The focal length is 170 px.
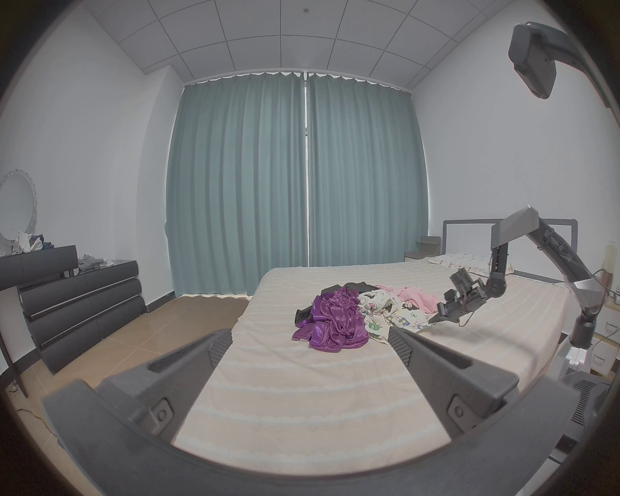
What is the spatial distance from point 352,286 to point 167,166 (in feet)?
7.737

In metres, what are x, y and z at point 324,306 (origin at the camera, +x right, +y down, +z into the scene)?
(0.055, 0.208, 0.568)

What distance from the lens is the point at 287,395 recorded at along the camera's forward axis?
0.279 meters

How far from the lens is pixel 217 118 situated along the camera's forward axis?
5.076 ft

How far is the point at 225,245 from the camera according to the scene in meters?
1.770

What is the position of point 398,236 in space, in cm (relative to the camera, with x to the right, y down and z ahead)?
(113.3, -14.4, 194.4)

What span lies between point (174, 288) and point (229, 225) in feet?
3.510

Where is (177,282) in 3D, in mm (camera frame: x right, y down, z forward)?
(-1581, 412, 1678)

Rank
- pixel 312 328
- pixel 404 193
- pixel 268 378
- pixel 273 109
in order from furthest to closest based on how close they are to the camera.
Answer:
pixel 404 193 → pixel 273 109 → pixel 312 328 → pixel 268 378

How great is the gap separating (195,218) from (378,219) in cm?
212.3

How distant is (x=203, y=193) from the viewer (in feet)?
5.383

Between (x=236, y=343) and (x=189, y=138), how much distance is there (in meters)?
2.296

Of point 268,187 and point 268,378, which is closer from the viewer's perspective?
point 268,378

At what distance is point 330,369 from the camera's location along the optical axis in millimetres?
354

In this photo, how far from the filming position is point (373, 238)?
1.899 m

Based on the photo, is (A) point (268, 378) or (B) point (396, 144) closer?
(A) point (268, 378)

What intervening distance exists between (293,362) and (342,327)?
179mm

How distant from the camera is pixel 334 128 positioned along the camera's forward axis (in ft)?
5.571

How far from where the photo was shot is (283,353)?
16.58 inches

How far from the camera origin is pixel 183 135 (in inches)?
59.21

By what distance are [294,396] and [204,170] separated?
2.131 metres

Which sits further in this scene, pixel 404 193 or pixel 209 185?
pixel 404 193

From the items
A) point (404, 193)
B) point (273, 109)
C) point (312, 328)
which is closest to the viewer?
point (312, 328)
